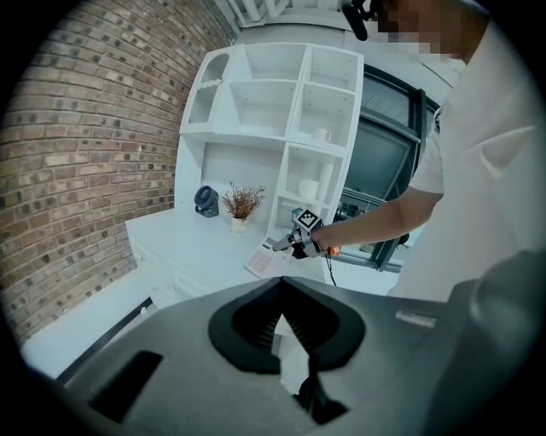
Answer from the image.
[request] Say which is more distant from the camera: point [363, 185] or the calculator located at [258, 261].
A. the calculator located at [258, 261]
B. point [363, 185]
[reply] B.
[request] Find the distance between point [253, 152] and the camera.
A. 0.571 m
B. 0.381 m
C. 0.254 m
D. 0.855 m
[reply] D.
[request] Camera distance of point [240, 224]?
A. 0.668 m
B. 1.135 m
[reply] A.
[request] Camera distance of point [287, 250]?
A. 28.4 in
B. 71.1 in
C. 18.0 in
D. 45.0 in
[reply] C.
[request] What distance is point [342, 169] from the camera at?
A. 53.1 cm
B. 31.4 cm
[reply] A.
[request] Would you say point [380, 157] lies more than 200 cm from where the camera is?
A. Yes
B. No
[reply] B.
